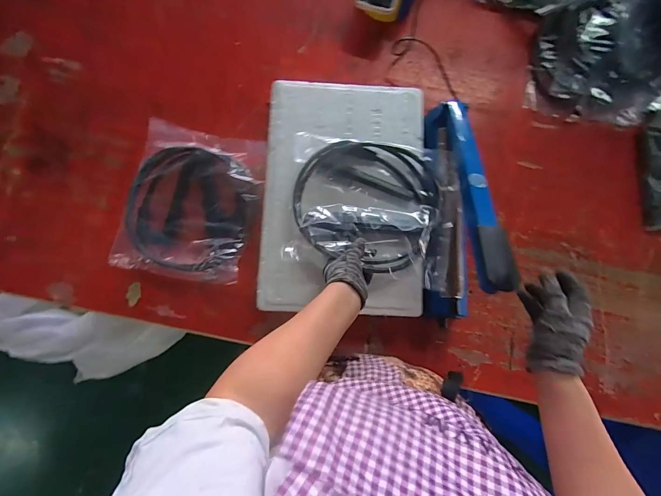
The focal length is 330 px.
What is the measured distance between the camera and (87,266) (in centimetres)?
60.9

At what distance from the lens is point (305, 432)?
21.3 cm

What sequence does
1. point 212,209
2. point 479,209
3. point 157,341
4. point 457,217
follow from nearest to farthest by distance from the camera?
point 479,209
point 457,217
point 212,209
point 157,341

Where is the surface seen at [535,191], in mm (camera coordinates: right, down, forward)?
(416, -114, 665)

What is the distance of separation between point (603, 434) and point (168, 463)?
16.54 inches

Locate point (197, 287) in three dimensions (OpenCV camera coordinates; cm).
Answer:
(-23.9, 7.2, 59.0)

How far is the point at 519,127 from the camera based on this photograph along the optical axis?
2.205 ft

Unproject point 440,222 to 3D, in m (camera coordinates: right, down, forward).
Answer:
(0.191, -0.045, 0.567)

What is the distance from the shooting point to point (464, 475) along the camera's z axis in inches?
9.22

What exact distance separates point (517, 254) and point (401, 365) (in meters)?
0.36

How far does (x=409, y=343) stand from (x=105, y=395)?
1443 millimetres

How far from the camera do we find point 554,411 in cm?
37.1

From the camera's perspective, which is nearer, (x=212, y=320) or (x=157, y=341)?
(x=212, y=320)

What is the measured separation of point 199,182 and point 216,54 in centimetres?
28.7

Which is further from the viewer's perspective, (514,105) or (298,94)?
(514,105)

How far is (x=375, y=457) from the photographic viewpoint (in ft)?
0.72

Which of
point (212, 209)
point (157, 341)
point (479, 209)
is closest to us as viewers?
point (479, 209)

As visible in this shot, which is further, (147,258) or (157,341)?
(157,341)

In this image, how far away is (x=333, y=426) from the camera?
0.23 metres

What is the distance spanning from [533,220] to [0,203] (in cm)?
106.2

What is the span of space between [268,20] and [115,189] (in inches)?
19.05

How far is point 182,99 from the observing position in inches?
26.03

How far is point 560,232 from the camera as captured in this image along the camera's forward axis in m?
0.65
